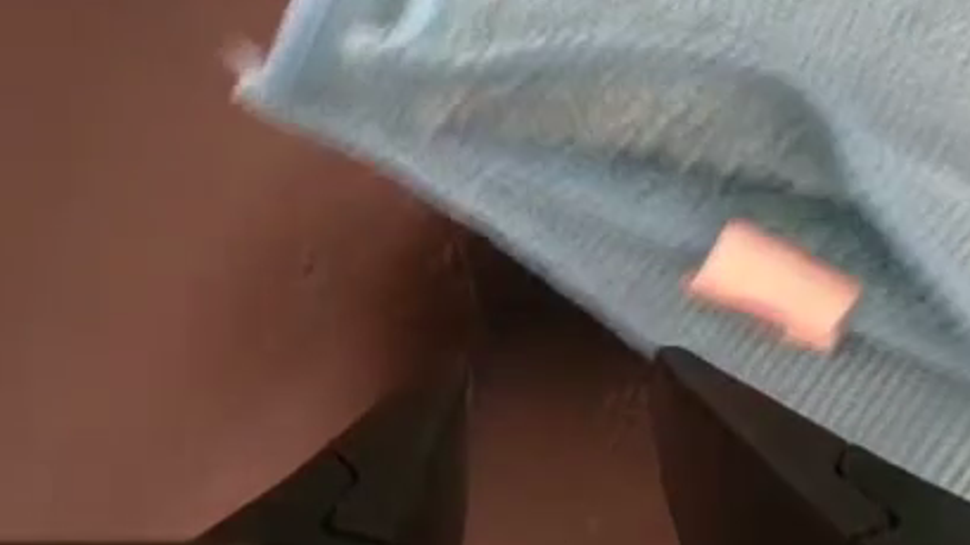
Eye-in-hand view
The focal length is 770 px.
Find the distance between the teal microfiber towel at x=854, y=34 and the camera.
About 114 millimeters.
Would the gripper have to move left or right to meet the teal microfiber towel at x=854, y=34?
Right.
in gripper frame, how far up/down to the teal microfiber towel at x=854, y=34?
Up: 47 millimeters.
